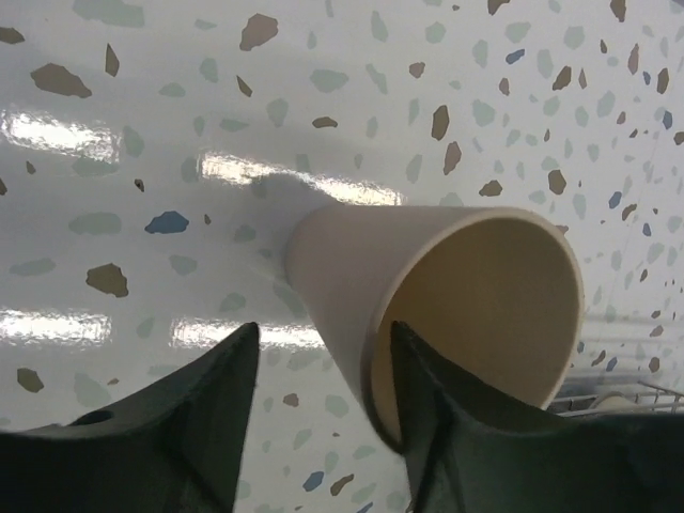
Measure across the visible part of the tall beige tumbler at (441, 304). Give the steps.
Physical size ≈ 9.0 cm
Endpoints: (322, 338), (577, 267)
Size in pixels = √((577 - 322)² + (338 - 267)²) = 265 px
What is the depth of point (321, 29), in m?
0.212
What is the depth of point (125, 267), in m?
0.200
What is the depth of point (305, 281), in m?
0.181
